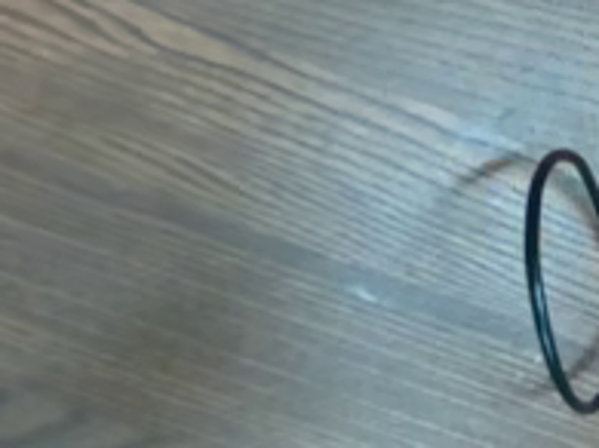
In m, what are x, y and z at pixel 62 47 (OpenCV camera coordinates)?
(-0.092, -0.070, 0.414)

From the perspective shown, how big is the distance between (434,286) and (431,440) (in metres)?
0.065

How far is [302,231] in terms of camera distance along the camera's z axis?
0.415m

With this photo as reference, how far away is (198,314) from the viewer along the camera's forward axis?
1.364ft

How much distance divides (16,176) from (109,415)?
10.2 centimetres

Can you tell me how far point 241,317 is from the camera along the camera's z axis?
41.6 centimetres

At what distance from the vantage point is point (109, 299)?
41.5 cm

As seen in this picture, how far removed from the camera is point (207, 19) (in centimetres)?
41.4

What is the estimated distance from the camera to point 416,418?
0.418 metres

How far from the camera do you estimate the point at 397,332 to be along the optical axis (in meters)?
0.417

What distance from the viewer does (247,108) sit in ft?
1.361

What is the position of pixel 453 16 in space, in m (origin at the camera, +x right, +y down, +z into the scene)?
(0.065, -0.087, 0.415)

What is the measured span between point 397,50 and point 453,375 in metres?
0.138

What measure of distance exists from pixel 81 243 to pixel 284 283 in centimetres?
8.2

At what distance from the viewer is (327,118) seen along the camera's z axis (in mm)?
415

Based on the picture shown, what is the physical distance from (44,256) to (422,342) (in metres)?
0.156

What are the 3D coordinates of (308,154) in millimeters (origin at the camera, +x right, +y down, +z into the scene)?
(5, -28, 415)

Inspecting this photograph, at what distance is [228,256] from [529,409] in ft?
0.467
